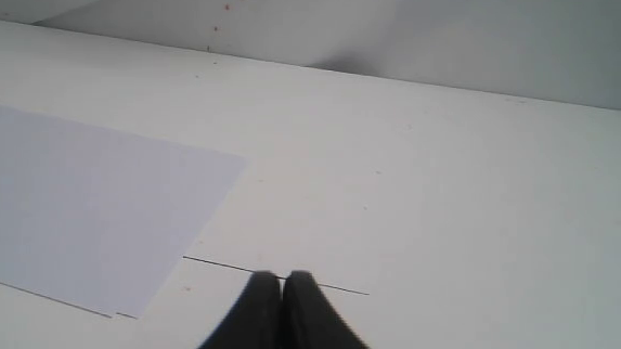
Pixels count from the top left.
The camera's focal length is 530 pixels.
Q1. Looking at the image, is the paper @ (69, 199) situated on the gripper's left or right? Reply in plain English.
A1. My answer: left.

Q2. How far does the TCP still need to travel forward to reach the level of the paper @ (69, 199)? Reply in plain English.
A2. 31.0 centimeters forward.

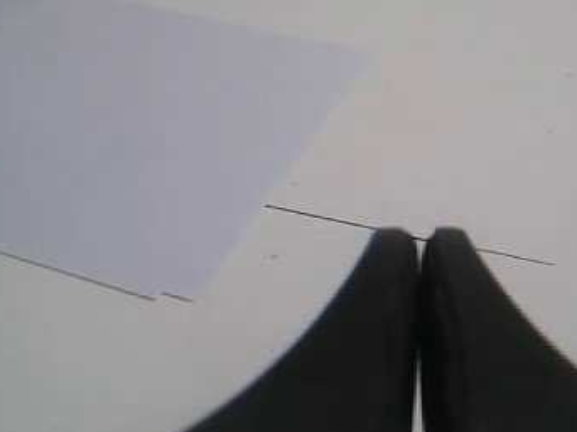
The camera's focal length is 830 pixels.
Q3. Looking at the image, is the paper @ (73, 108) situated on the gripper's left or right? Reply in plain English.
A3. My answer: left.

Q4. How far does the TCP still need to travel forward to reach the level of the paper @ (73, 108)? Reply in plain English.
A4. 31.8 centimeters forward.

